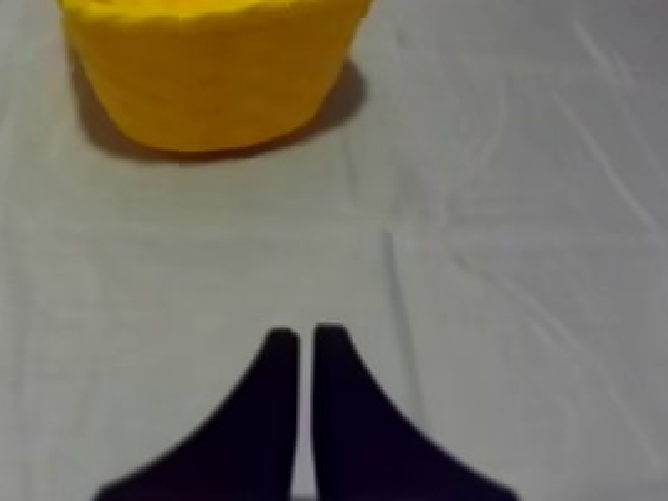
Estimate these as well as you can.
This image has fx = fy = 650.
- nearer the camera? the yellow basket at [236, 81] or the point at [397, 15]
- I'd say the yellow basket at [236, 81].
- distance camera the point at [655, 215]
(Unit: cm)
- Approximately 39.3 cm.
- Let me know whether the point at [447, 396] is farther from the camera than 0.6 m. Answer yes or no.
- No
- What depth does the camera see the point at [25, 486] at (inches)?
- Close to 9.0 in.
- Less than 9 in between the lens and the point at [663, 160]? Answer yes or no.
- No
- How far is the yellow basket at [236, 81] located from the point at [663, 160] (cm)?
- Around 31.7 cm, point to point.
